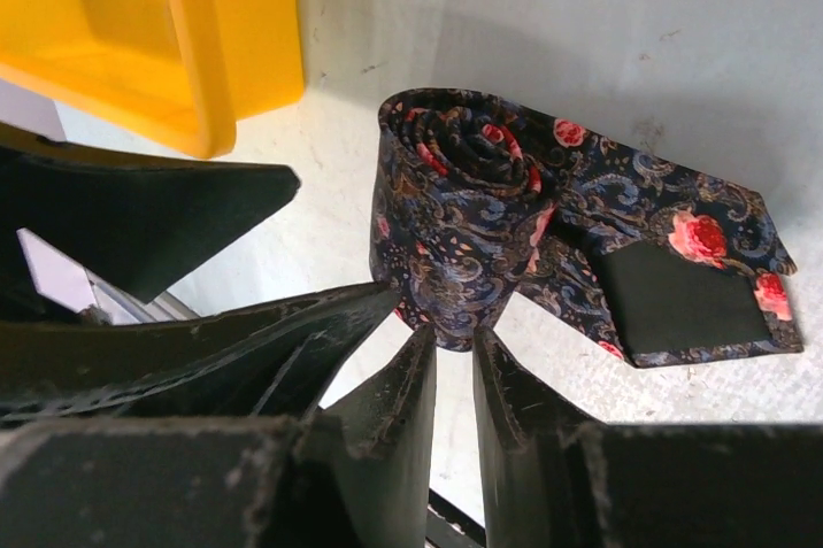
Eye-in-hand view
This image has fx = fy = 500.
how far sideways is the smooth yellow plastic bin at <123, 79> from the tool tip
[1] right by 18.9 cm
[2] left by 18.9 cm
2
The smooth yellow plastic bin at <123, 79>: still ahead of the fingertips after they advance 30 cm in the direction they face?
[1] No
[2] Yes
1
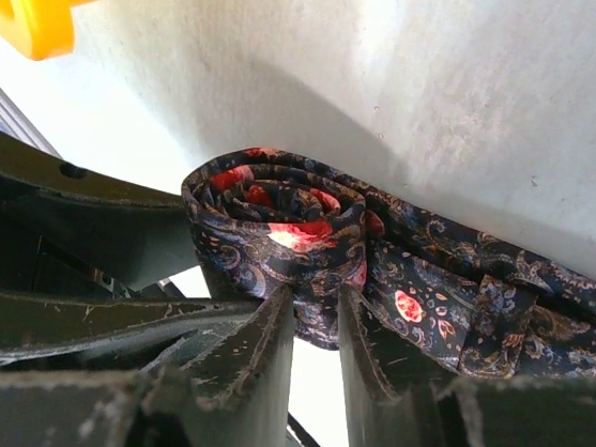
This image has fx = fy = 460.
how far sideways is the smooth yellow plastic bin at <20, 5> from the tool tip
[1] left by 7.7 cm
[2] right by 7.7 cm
1
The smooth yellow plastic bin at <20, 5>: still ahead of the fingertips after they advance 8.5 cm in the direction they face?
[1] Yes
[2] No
2
